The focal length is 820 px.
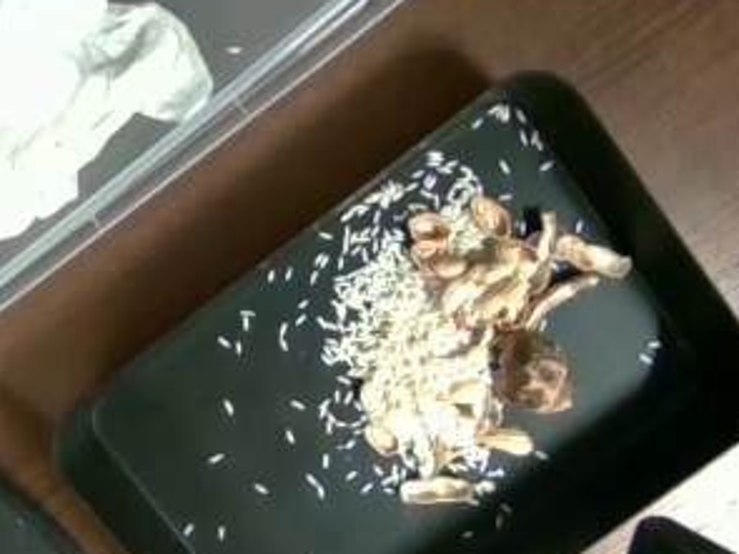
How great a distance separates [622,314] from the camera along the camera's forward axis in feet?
1.32

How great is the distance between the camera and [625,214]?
390 mm

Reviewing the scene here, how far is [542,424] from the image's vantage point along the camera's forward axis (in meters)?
0.40

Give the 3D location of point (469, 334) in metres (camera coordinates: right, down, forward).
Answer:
(0.044, 0.026, 0.389)

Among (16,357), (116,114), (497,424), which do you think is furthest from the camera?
(497,424)

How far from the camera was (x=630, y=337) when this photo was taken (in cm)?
40.4

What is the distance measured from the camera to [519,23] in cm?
38.4

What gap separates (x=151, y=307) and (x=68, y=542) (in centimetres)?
12.1

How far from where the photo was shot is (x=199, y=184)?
37.1 cm

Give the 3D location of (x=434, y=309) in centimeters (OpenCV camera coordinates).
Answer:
(2.8, 1.5, 38.6)

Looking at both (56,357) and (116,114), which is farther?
(56,357)

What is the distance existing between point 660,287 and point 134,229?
0.799 feet

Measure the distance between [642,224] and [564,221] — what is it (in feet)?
0.11

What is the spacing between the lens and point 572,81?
39.1cm

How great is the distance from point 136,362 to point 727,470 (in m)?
0.28

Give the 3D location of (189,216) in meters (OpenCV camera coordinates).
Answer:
(-0.084, -0.028, 0.371)

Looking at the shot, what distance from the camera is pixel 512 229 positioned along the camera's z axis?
390 millimetres

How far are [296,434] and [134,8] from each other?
20.8 cm

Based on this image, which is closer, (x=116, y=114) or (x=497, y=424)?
(x=116, y=114)

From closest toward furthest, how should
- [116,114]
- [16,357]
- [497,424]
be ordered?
[116,114], [16,357], [497,424]

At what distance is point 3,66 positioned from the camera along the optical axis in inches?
11.81

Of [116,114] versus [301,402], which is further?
[301,402]

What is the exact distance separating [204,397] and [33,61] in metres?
0.17
